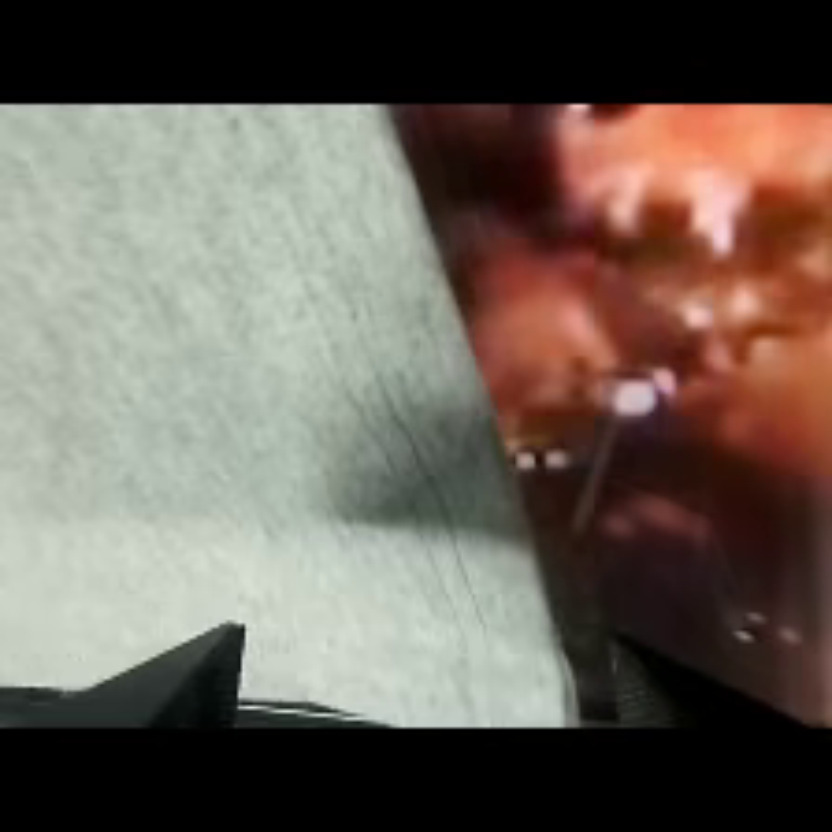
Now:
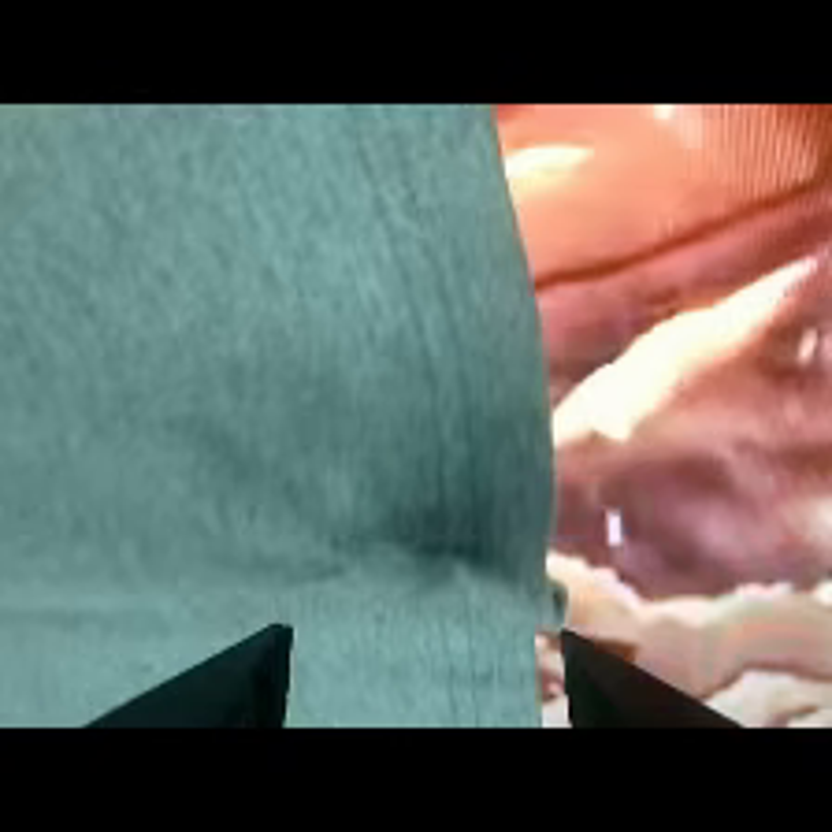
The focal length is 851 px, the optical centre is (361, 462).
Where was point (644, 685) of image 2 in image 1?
on the gripper
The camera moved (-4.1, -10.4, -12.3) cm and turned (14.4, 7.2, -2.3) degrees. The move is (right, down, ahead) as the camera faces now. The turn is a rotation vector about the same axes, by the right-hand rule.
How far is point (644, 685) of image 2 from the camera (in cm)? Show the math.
Match in image 1: it moves with the camera, so can't triangulate
Depth by eye ≈ 13.2 cm
